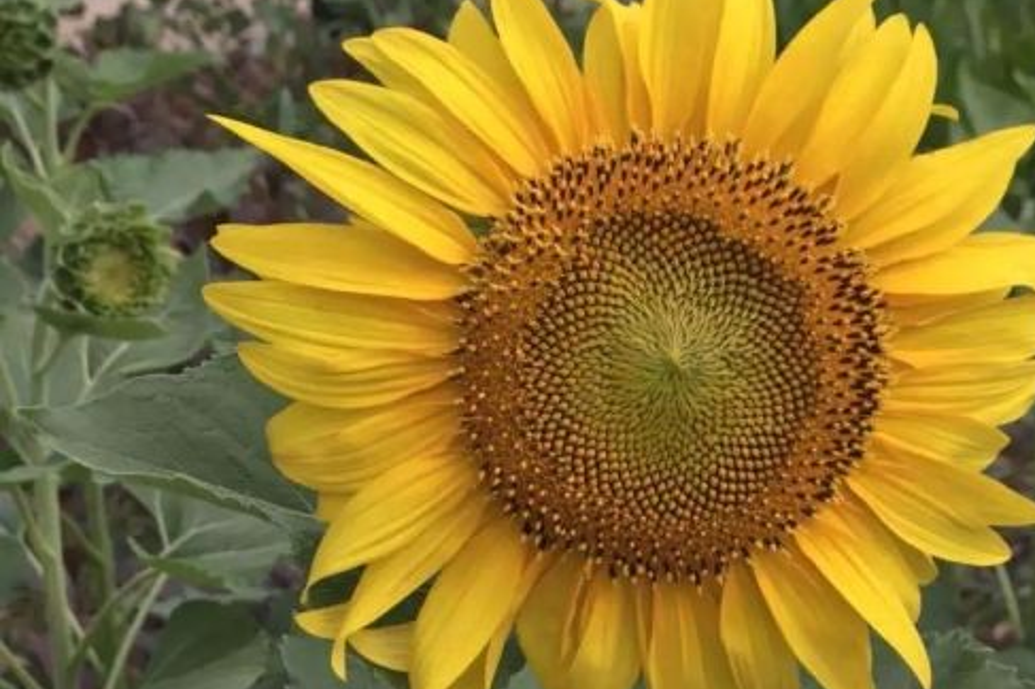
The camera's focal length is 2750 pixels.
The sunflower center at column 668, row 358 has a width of 0.11 meters.
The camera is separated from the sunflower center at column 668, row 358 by 0.69 meters.
